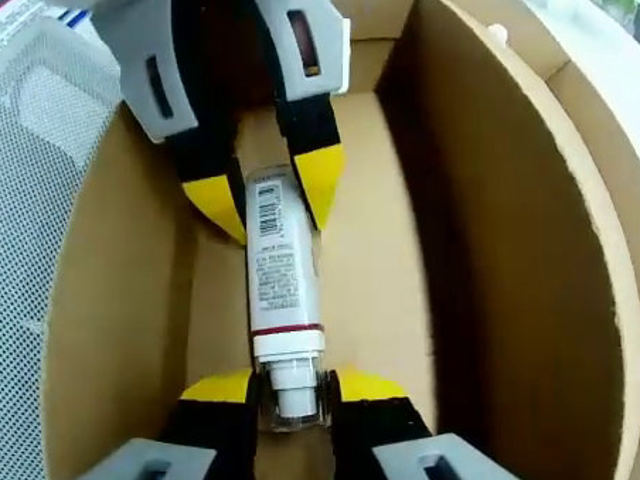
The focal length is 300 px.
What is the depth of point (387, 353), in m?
0.125
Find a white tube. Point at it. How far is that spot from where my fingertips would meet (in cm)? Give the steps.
Where the fingertips would meet: pixel (316, 362), depth ≈ 12.8 cm
White tube: pixel (285, 322), depth ≈ 11.7 cm
Ahead = object depth - fingertip depth = 11.7 - 12.8 = -1.1 cm
Right of the fingertips ≈ -1.4 cm
Down from the fingertips ≈ -2.3 cm
Distance = √(ahead² + right² + down²) = √((-1.1)² + (-1.4)² + (-2.3)²) = 2.9 cm
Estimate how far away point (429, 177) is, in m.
0.158
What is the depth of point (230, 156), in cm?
12.1
